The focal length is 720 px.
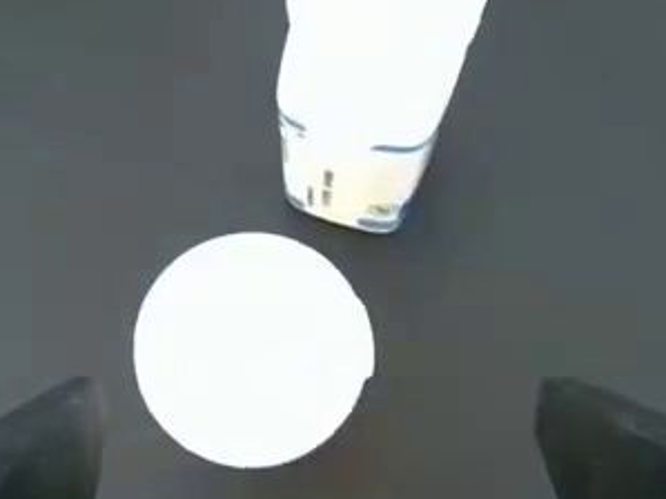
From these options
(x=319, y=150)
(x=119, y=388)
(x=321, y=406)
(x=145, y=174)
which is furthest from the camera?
(x=145, y=174)

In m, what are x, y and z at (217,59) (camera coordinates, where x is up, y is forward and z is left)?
(0.061, 0.232, 0.038)

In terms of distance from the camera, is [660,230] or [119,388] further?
[660,230]

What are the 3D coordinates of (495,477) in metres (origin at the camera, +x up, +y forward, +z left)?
(-0.060, 0.193, -0.042)

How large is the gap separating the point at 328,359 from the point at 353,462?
67 millimetres

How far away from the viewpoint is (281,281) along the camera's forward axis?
0.140 meters

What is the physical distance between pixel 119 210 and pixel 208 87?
0.160 ft

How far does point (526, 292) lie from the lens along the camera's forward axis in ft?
0.692

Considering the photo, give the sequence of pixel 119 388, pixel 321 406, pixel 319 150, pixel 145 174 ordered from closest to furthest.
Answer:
pixel 321 406 → pixel 319 150 → pixel 119 388 → pixel 145 174

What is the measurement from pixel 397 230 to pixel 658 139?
84 millimetres

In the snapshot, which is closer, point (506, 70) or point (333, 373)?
point (333, 373)

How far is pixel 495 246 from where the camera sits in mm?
215

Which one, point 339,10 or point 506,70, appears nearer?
point 339,10

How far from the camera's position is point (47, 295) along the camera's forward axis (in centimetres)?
20.3

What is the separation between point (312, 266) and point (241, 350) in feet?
0.071

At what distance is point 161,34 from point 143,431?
0.418 feet

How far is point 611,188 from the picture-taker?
0.223 m

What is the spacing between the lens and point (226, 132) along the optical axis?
223 millimetres

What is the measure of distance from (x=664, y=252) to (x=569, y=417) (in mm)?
136

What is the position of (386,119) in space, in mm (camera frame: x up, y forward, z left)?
(27, 154, -10)

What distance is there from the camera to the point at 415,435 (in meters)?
0.196

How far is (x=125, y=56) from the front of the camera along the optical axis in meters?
0.231

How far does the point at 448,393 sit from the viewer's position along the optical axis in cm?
20.0
